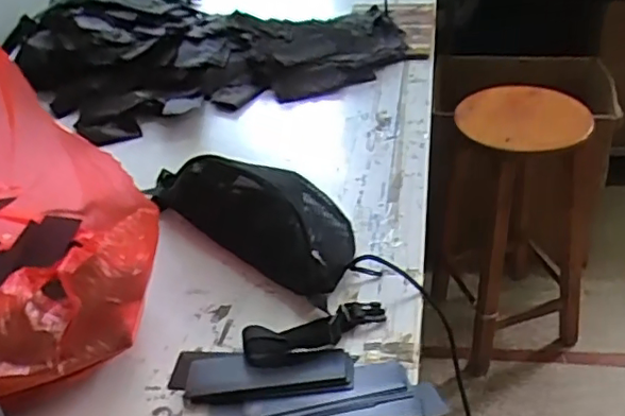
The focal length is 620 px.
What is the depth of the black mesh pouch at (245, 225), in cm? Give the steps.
Opposite edges: (161, 171), (338, 284)
True span ~ 25.9 cm
Apparent span = sqrt((338 - 161)**2 + (284 - 171)**2) = 210 px
Distance = focal length * true span / apparent span = 620 * 25.9 / 210 = 76.5 cm
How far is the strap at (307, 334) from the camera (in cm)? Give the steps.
Opposite edges: (243, 349), (386, 317)
True span ~ 14.7 cm
Apparent span = sqrt((386 - 243)**2 + (349 - 317)**2) = 147 px
Distance = focal length * true span / apparent span = 620 * 14.7 / 147 = 62.0 cm
